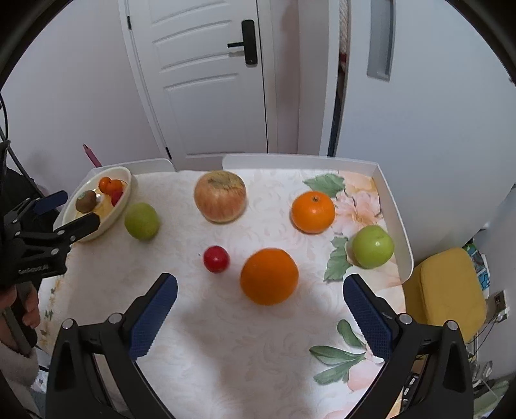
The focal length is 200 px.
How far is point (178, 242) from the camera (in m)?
0.251
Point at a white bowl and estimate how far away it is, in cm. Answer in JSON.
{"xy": [122, 173], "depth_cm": 33.7}
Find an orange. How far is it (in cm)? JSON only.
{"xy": [269, 275], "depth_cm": 17.1}
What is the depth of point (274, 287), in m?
0.169
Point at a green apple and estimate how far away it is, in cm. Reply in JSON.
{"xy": [373, 246], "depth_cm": 18.3}
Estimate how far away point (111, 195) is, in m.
0.307
